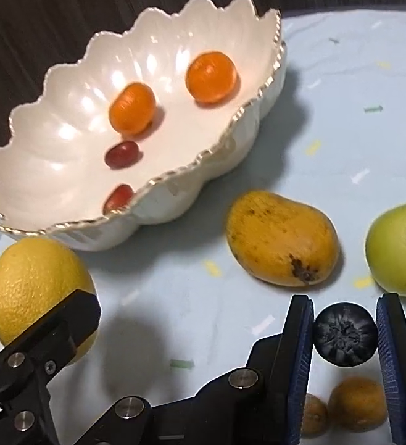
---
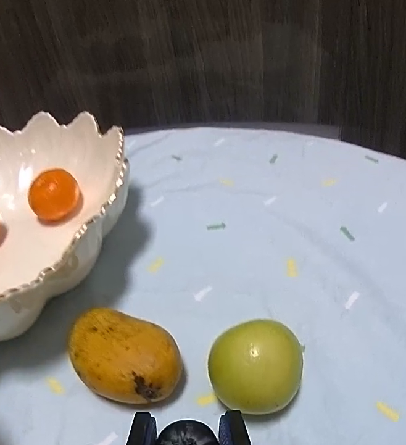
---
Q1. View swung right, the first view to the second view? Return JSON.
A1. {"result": "yes"}

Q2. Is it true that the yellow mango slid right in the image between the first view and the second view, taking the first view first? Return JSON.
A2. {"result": "no"}

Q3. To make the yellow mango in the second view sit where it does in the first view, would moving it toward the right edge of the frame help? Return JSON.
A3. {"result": "yes"}

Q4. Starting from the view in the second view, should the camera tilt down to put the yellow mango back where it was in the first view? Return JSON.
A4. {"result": "yes"}

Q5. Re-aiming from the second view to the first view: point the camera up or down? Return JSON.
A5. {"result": "down"}

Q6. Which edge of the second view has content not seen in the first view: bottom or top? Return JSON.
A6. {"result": "top"}

